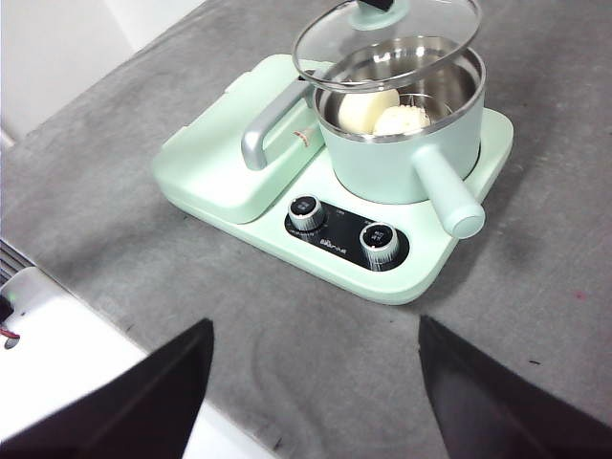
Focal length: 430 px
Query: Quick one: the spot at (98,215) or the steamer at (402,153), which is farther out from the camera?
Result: the spot at (98,215)
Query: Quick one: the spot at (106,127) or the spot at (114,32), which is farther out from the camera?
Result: the spot at (114,32)
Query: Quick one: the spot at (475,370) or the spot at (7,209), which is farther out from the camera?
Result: the spot at (7,209)
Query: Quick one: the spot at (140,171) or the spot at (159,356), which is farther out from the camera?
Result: the spot at (140,171)
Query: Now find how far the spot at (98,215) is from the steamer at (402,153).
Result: 45.2 centimetres
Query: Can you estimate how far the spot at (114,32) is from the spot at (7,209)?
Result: 108.4 centimetres
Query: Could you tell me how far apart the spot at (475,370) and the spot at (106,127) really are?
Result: 80.6 centimetres
